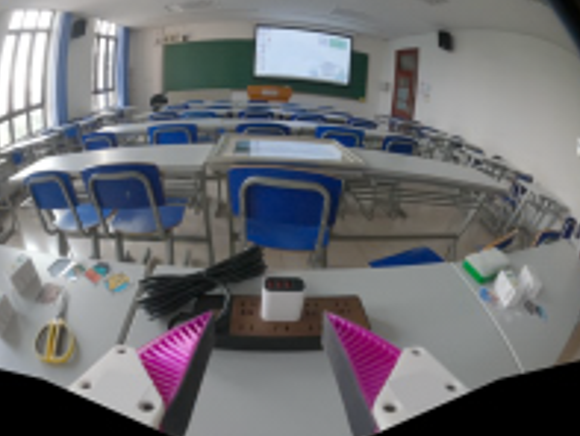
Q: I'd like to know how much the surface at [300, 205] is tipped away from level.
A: 83 degrees
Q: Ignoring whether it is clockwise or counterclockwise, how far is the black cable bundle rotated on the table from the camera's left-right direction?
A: 37 degrees
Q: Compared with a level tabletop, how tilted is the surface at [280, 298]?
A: 84 degrees
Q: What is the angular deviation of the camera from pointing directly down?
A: 61 degrees
